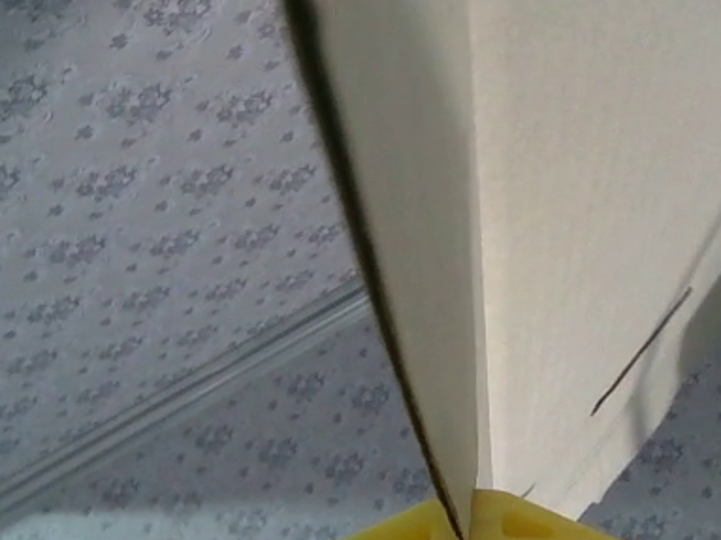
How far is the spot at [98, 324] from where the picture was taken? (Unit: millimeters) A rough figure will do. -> 793 millimeters
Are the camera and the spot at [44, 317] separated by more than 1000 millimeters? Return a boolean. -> False
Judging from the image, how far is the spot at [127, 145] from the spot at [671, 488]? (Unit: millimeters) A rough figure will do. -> 648 millimeters
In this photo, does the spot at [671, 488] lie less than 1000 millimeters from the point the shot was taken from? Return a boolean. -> True
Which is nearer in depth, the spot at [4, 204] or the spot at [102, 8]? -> The spot at [102, 8]
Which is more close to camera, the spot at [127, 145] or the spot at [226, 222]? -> The spot at [127, 145]
